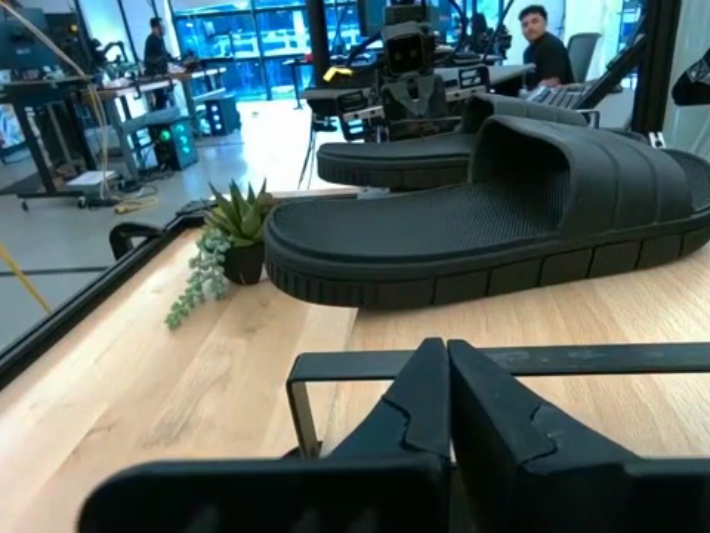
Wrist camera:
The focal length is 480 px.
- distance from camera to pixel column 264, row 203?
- Roughly 56.1 cm.
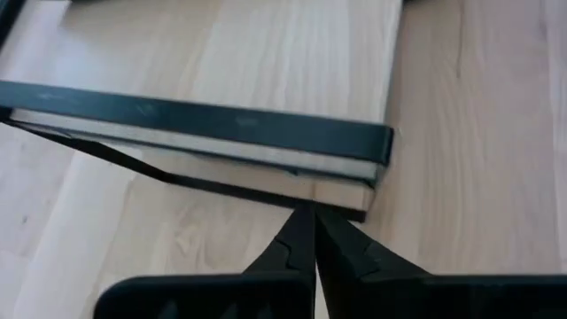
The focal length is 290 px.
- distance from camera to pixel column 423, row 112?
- Roughly 26.1 cm.
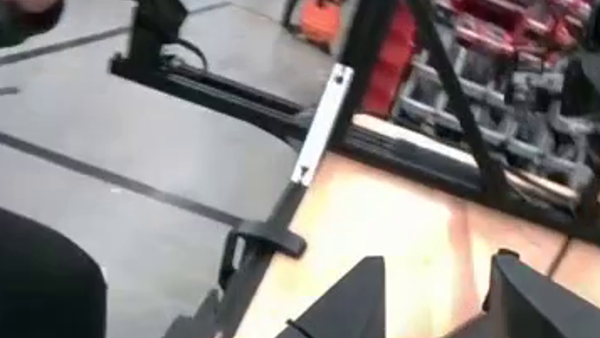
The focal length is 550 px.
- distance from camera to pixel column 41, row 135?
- Roughly 228.6 cm.
